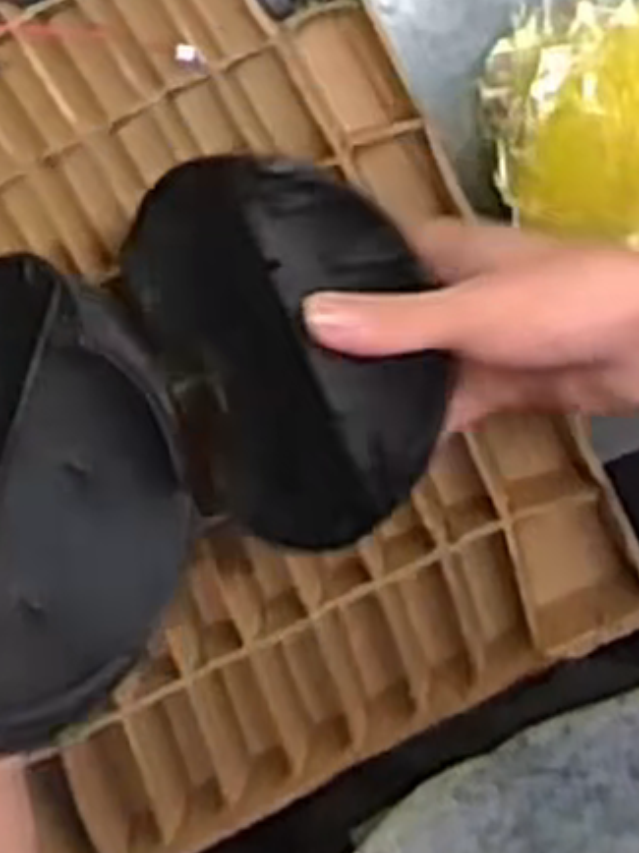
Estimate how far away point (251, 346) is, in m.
0.49
